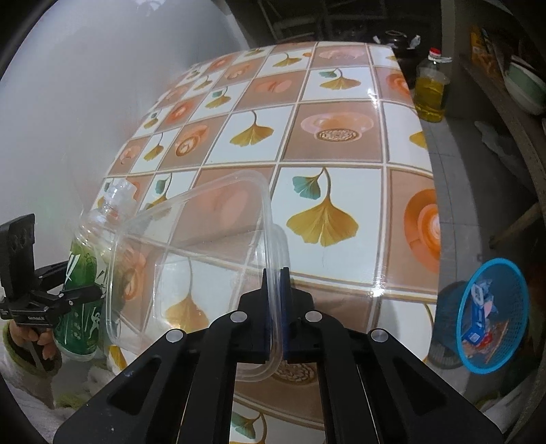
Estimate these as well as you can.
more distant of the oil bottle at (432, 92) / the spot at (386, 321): the oil bottle at (432, 92)
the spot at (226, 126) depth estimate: 25.0cm
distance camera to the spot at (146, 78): 41.5cm
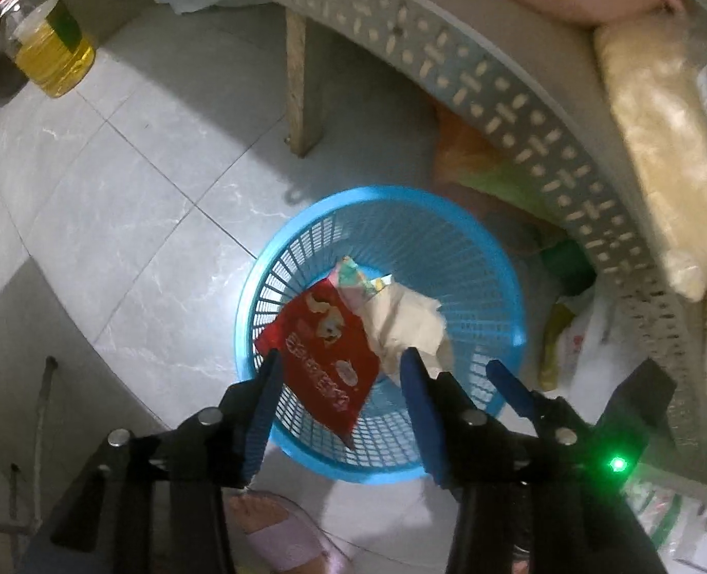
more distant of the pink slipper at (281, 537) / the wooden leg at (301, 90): the pink slipper
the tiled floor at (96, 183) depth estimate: 38.7cm
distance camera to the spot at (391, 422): 35.9cm
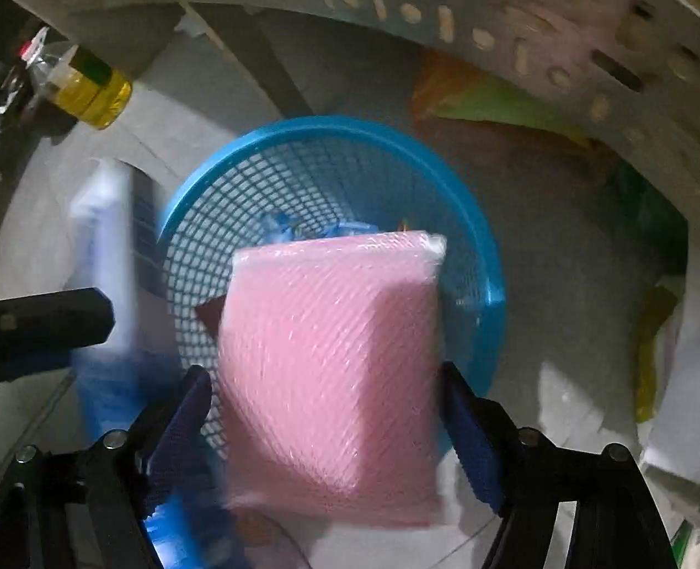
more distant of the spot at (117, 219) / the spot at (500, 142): the spot at (500, 142)
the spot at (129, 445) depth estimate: 6.0cm
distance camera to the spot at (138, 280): 10.3cm
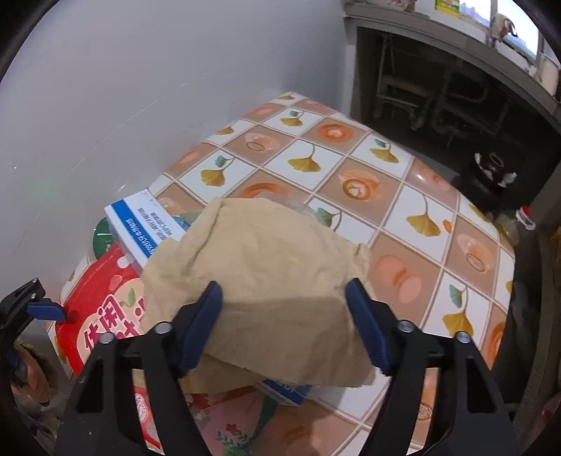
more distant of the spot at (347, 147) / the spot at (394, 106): the spot at (394, 106)
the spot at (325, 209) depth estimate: 27.2cm
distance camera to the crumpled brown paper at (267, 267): 11.5cm
